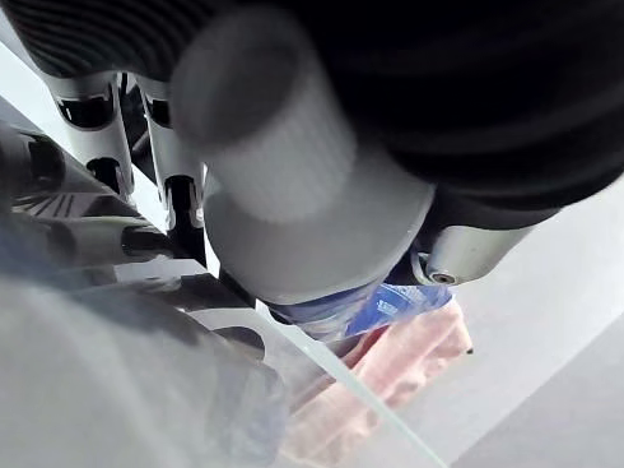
Let me know the length of the white ribbed cap. -> 2.9 centimeters
How far is the white ribbed cap from where the picture was taken? -> 4.7 centimeters
Give me the width of the white ribbed cap, please. -> 1.8 centimeters
